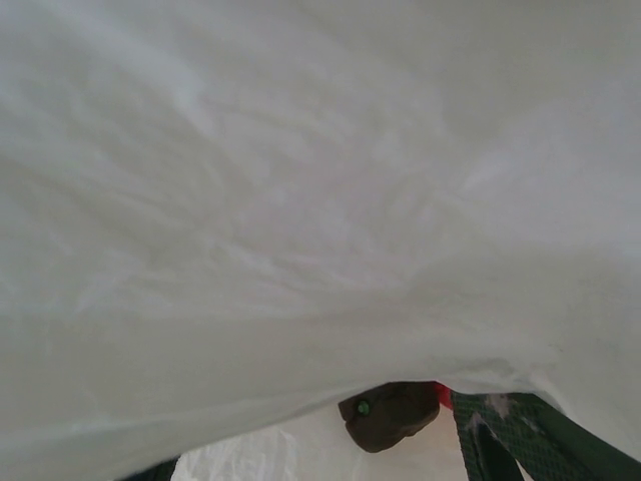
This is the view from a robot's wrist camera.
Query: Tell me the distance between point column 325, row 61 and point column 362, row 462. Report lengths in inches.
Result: Straight line: 12.3 inches.
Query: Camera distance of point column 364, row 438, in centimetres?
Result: Estimated at 23.1 centimetres.
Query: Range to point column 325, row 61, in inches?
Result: Looks like 13.0 inches.
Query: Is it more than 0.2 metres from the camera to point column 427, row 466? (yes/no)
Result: Yes.
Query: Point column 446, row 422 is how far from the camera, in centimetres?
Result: Estimated at 28.2 centimetres.
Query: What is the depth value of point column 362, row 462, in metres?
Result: It's about 0.278 metres away.
